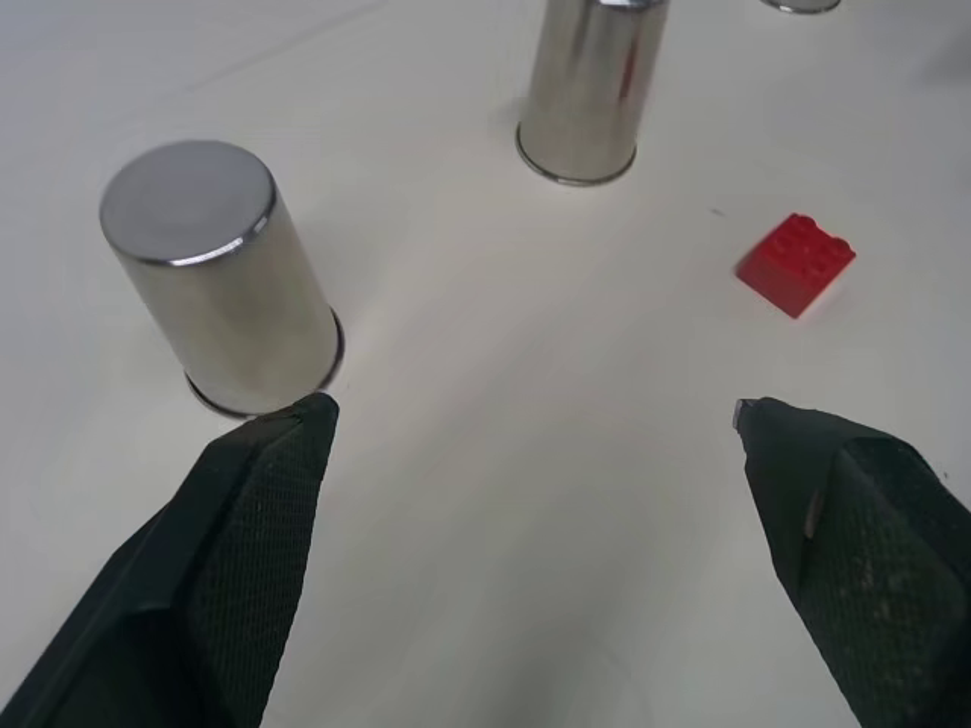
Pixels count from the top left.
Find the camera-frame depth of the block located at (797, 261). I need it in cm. 23.9 cm
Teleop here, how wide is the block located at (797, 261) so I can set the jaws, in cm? 3.6 cm
